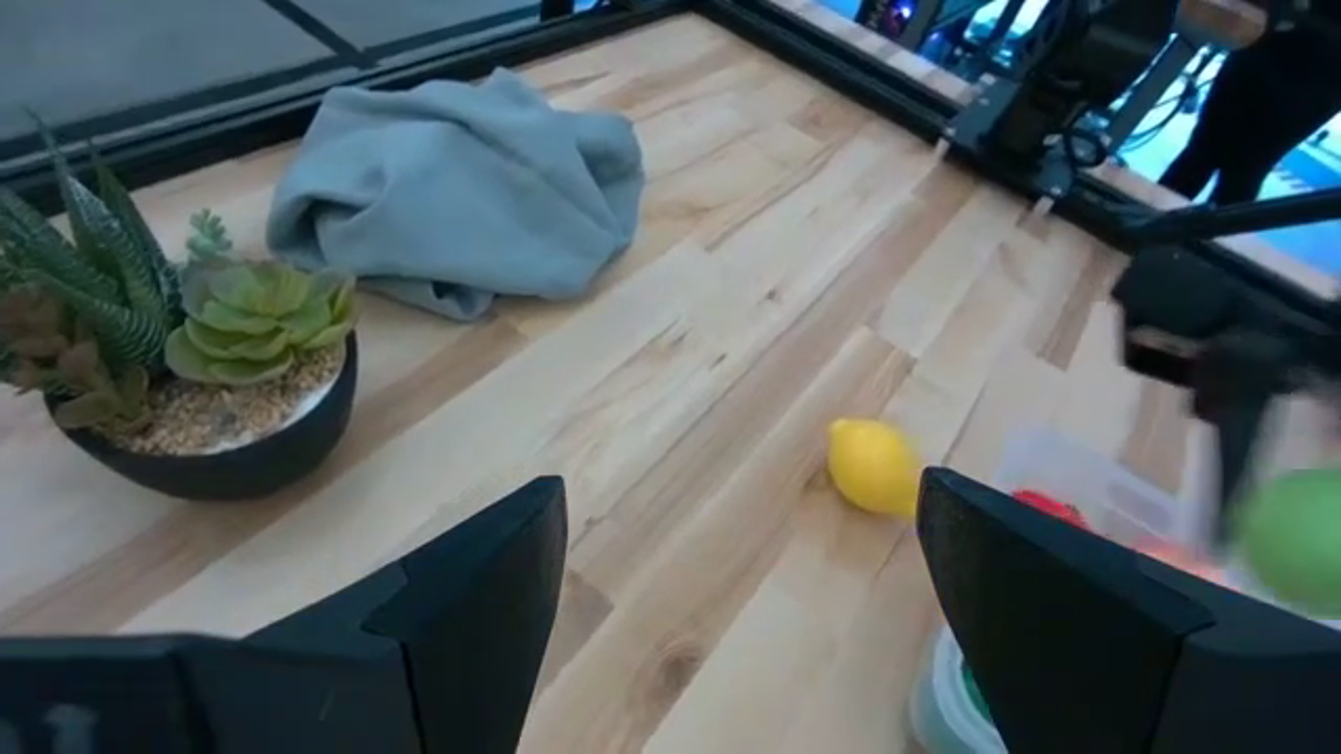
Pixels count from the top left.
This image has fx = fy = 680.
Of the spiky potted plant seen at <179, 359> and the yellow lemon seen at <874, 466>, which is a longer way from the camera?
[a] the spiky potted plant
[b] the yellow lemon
b
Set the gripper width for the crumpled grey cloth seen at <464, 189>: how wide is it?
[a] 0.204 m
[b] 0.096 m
a
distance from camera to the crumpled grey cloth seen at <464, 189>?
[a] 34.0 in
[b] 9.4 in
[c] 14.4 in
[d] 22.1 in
c
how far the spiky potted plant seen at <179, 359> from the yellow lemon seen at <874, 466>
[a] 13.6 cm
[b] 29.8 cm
b
